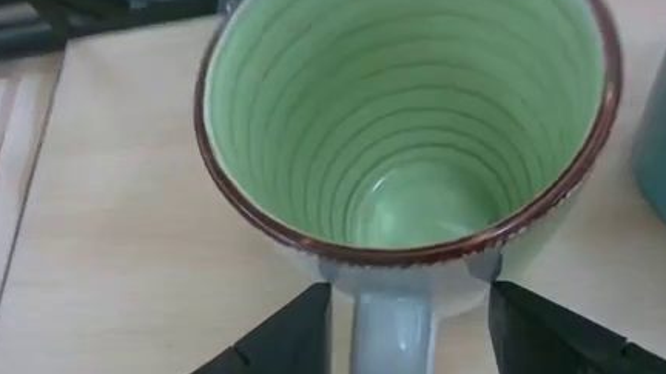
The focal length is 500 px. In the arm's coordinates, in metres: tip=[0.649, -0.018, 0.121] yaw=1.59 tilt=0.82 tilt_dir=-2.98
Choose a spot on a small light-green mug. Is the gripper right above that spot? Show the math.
Small light-green mug: pixel (407, 88)
Going straight down, the gripper lands at: (410, 298)
Gap right in the image ≈ 0.002 m
Gap up in the image ≈ 0.063 m
Image right, in the arm's axes = (cos(yaw), sin(yaw)) = (cos(1.59), sin(1.59)) = (-0.019, 1.000)
Image up, in the arm's axes = (-sin(yaw), cos(yaw)) = (-1.000, -0.019)
Move = gap right × image right + gap up × image up = 0.002 × (-0.019, 1.000) + 0.063 × (-1.000, -0.019) = (-0.063, 0.001) m
Goal = tip + move = (0.649, -0.018) + (-0.063, 0.001) = (0.586, -0.017) m
Distance to move = √((-0.063)² + 0.001²) = 0.063 m
Lined up (within 0.02 m)? 0.063 ≥ 0.02, so no
